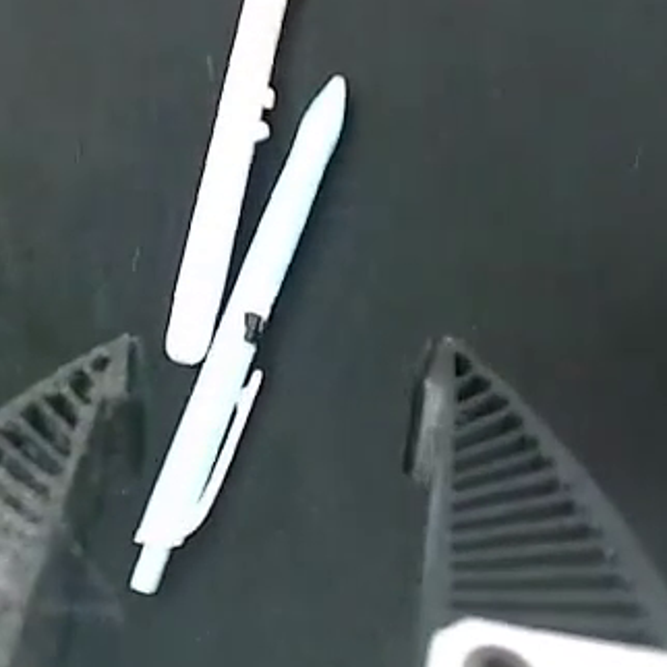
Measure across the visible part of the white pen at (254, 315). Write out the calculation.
Actual span ≈ 14.2 cm
Edge pixels: (145, 594), (345, 85)
Apparent span = √((345 − 145)² + (594 − 85)²) = 547 px
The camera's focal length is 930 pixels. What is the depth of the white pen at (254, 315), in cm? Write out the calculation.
Depth = focal length × actual span / apparent span = 930 × 14.2 / 547 = 24.1 cm
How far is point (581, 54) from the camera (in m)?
0.252
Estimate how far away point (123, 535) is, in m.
0.231
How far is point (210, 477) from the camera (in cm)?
23.0
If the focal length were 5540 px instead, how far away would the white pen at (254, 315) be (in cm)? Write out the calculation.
Depth = focal length × actual span / apparent span = 5540 × 14.2 / 547 = 143.8 cm
